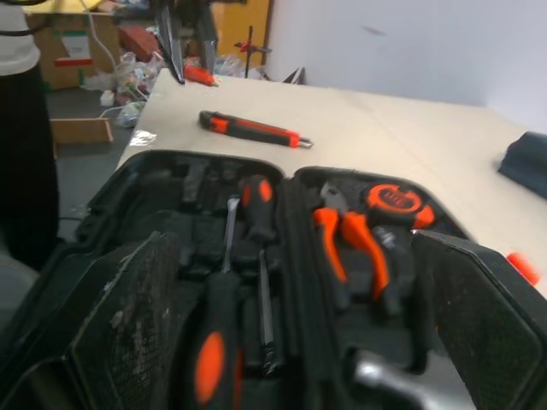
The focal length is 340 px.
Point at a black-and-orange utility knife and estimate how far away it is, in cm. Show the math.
Pixel: (252, 128)
Edge pixels: (199, 118), (311, 145)
Size in the image = √((311 − 199)² + (145 − 118)²) = 115 px
Physical size ≈ 15.5 cm
Distance = focal length × physical size / size in the image = 340 × 15.5 / 115 = 45.8 cm
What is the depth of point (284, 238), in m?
0.253
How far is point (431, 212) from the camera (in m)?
0.306
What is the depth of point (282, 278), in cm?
22.2
